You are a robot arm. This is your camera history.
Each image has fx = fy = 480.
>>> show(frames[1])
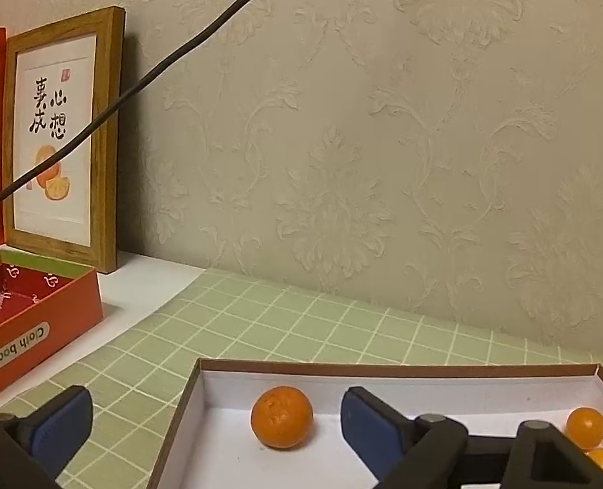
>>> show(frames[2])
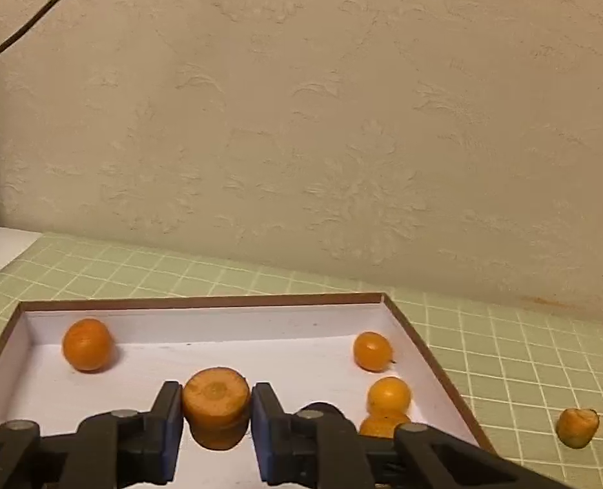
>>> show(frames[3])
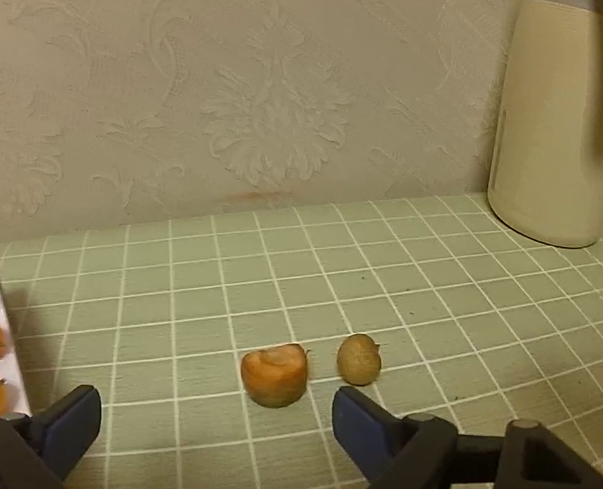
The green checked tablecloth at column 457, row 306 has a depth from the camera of 13.2 in.
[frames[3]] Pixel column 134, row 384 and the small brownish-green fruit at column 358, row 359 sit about 5.2 in from each other.
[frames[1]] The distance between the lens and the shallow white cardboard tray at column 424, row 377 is 13.4 in.
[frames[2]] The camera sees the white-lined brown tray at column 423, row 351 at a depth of 14.7 in.
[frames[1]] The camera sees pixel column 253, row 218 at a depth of 22.9 in.
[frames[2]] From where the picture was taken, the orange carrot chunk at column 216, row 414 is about 5.1 in away.
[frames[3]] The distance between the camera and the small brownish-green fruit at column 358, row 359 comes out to 10.2 in.
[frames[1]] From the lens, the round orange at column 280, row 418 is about 11.9 in away.
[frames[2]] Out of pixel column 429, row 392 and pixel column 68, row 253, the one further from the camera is pixel column 68, row 253.
